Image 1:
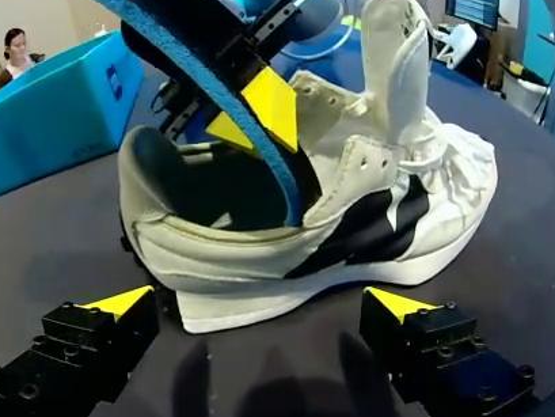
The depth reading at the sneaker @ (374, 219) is 14.9 cm.
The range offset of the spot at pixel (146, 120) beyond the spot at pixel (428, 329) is 34.0 cm.
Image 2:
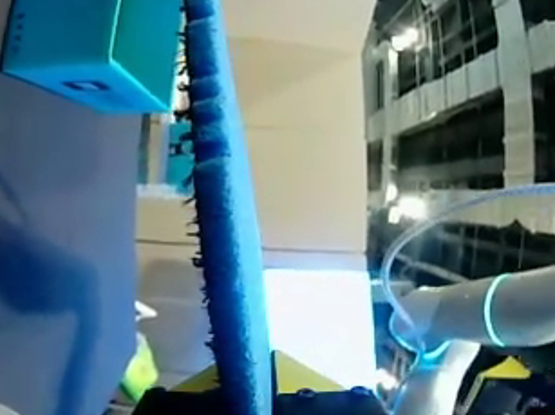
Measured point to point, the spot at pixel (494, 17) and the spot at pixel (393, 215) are 365.8 cm apart.
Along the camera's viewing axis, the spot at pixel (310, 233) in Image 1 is 13.1 cm out.
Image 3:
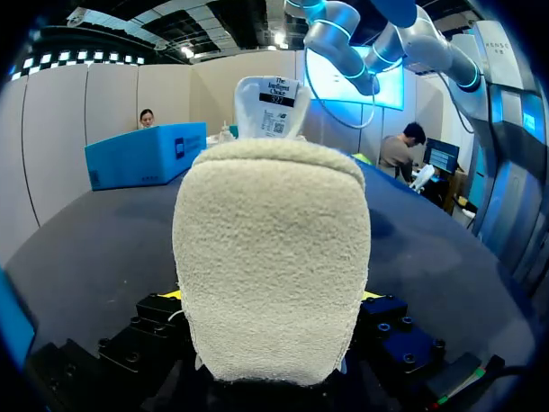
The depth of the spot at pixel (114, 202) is 30.3 cm.
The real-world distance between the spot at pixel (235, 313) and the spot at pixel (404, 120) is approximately 273.4 cm.
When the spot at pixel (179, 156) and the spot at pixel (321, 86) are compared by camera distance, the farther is the spot at pixel (321, 86).
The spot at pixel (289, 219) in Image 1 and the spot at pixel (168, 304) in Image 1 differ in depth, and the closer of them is the spot at pixel (289, 219) in Image 1.
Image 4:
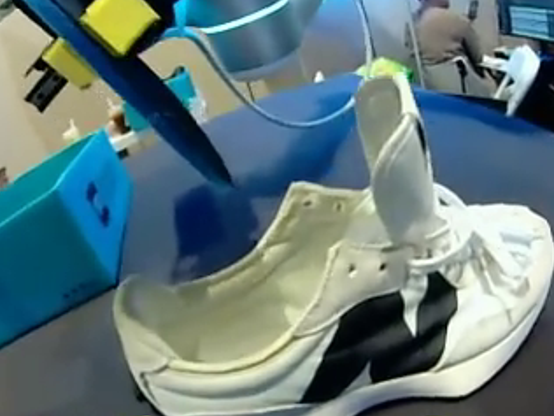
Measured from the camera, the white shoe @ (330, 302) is 15.0 cm away.
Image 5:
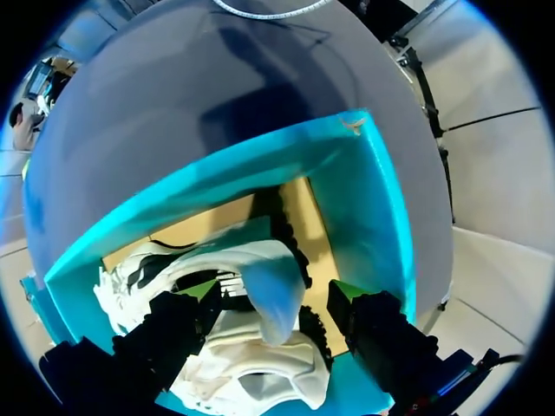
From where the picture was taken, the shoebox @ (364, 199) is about 8.4 cm away.
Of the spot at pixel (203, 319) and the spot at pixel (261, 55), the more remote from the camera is the spot at pixel (261, 55).
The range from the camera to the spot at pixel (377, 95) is 19.0 cm.
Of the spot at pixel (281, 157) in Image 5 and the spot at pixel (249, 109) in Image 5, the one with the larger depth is the spot at pixel (249, 109) in Image 5.
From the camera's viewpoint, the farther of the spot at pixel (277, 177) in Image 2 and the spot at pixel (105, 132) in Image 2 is the spot at pixel (277, 177) in Image 2.
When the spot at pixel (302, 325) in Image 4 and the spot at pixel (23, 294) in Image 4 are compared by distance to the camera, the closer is the spot at pixel (302, 325) in Image 4.
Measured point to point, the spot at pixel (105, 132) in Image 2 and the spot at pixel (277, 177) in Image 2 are 180.2 cm apart.
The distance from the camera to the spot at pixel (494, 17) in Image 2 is 393.3 cm.
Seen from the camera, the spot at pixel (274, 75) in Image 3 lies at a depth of 195.5 cm.
